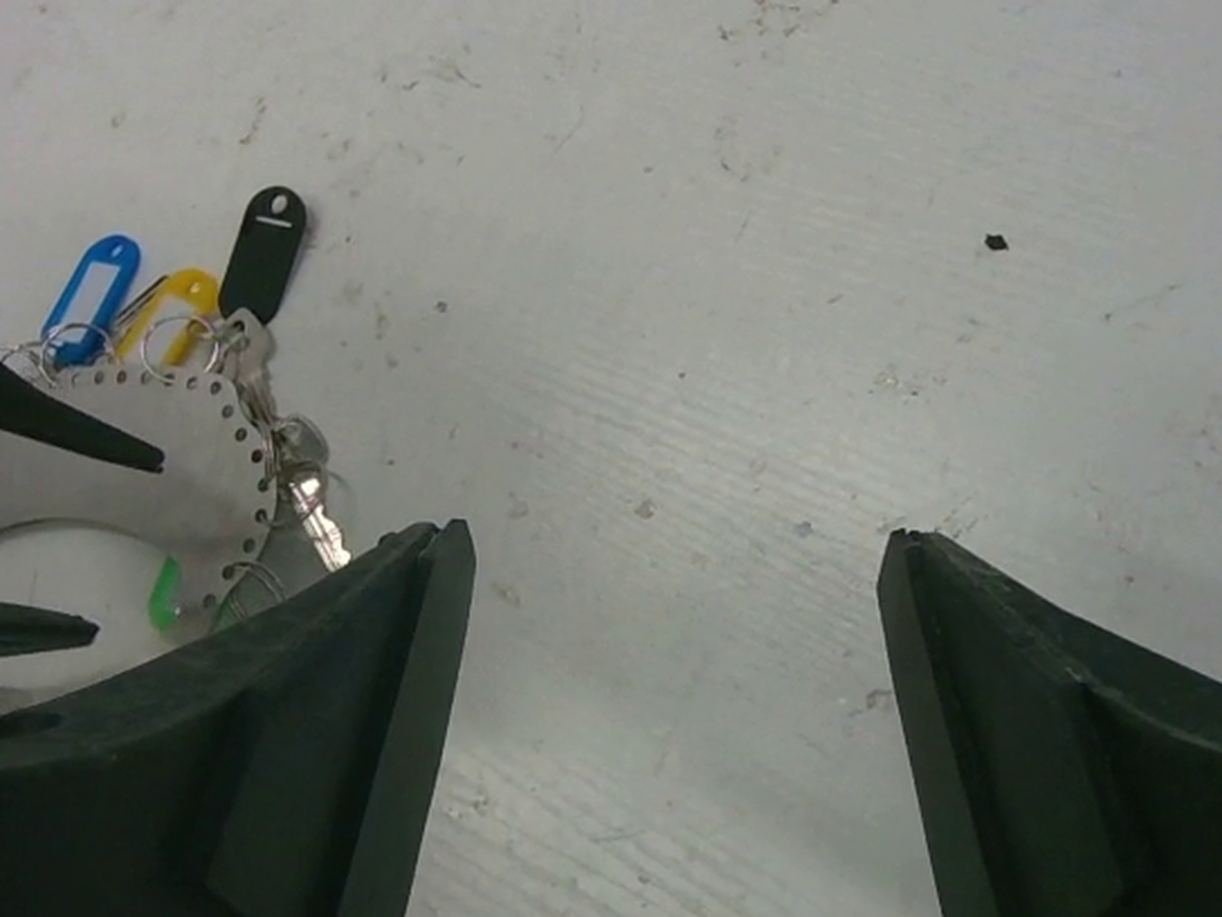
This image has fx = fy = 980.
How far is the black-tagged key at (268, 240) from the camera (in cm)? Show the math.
True size ~ 4.2 cm
Edge pixels: (247, 308), (286, 189)
Size in the image = sqrt((286 - 247)**2 + (308 - 189)**2) = 125 px
Depth = focal length * true size / size in the image = 980 * 4.2 / 125 = 32.9 cm
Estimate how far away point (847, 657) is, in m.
0.241
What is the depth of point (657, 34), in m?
0.313
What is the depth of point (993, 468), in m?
0.247
